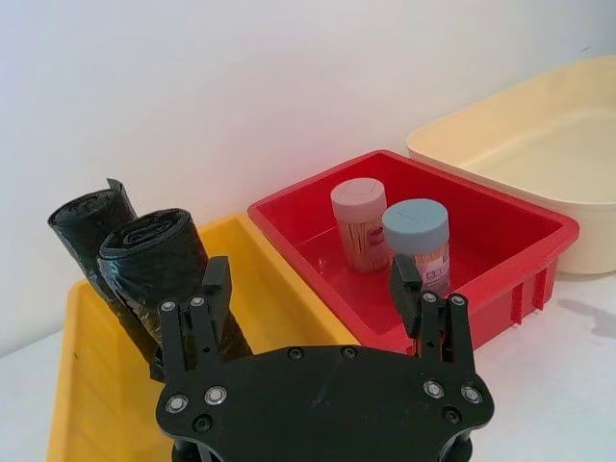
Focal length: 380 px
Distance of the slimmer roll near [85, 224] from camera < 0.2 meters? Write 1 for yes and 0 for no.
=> 0
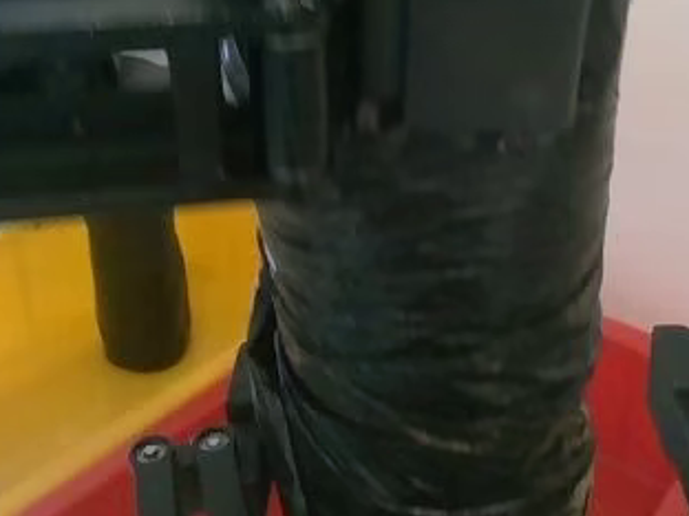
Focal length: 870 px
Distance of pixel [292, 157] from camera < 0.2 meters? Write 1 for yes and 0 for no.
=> 1
